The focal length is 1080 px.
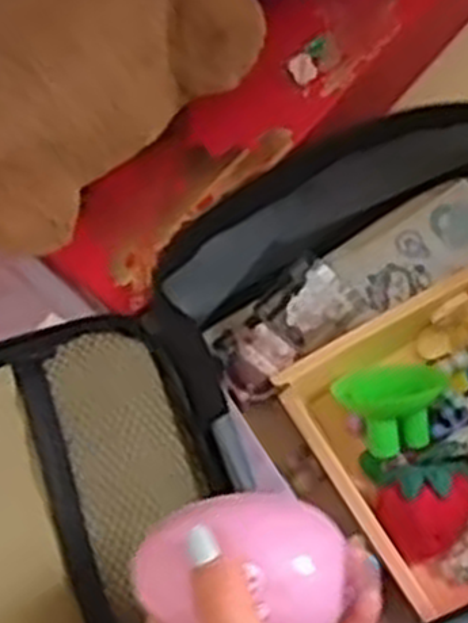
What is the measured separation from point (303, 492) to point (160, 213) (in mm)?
154

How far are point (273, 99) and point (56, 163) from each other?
4.77 inches

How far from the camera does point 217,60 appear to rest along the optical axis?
474 mm

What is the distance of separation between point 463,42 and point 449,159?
0.385ft

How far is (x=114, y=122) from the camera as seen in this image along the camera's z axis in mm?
473

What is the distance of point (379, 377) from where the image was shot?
1.716ft

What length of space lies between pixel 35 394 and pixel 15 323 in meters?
0.091

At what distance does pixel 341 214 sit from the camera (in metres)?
0.547

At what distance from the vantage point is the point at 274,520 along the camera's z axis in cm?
38.7

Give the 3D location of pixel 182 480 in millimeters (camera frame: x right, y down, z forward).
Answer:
(-22, 76, 497)

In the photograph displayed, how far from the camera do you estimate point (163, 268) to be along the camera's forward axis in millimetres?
519

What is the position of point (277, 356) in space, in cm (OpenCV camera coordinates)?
(2.2, 2.2, 53.7)

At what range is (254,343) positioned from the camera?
0.539 meters

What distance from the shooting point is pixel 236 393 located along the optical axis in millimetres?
546

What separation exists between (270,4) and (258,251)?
4.91 inches

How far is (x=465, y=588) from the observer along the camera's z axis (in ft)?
1.694

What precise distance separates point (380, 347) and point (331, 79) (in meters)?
0.138

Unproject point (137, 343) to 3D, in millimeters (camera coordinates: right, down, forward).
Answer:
(-42, 14, 494)
